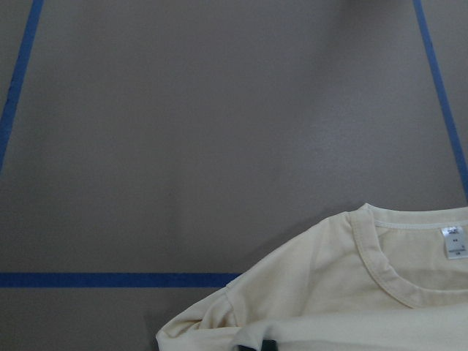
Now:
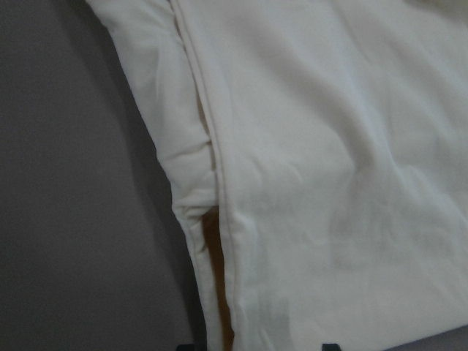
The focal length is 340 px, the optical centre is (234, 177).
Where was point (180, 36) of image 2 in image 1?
out of view
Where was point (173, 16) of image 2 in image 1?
out of view
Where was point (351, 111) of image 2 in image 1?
out of view
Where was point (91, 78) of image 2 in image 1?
out of view
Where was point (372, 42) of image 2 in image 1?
out of view
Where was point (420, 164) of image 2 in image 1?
out of view
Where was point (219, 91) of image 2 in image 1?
out of view
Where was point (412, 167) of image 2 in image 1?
out of view
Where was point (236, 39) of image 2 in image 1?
out of view
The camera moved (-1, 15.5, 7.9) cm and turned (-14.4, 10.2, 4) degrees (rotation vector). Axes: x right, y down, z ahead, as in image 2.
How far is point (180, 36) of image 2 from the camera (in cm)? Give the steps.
Same point in image 1: out of view, so can't triangulate
Depth by eye ≈ 15.0 cm
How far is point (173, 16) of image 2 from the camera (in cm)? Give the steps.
Same point in image 1: out of view, so can't triangulate
Depth by eye ≈ 15.1 cm
